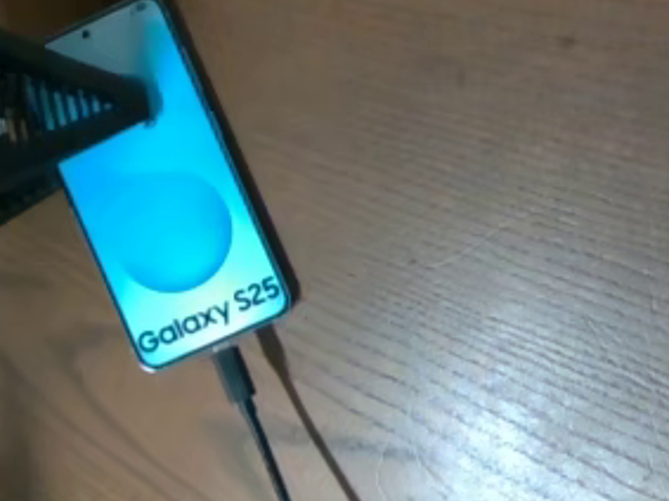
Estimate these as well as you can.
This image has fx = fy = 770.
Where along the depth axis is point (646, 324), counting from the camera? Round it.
10 inches
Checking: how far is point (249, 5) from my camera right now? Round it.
12 inches
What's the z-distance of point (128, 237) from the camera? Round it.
13 inches
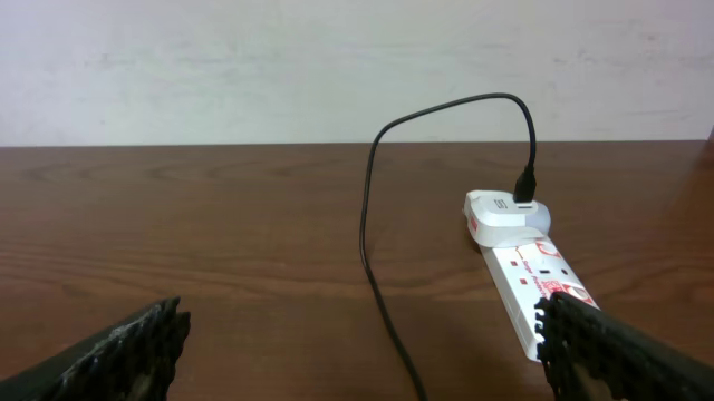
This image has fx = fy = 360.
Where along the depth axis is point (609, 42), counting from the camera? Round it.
21 inches
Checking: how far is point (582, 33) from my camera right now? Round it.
21 inches
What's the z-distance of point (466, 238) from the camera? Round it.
15 inches
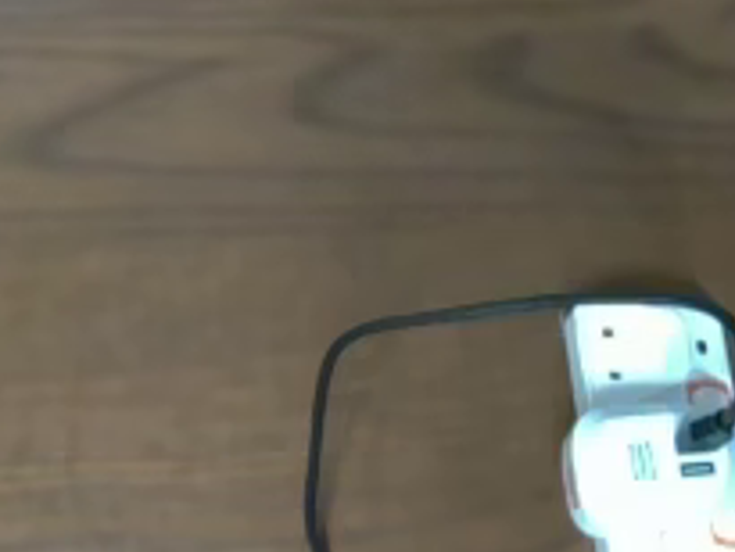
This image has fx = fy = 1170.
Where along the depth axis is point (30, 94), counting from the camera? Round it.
23 inches
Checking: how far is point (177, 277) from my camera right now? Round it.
21 inches
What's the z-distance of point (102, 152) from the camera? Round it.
22 inches
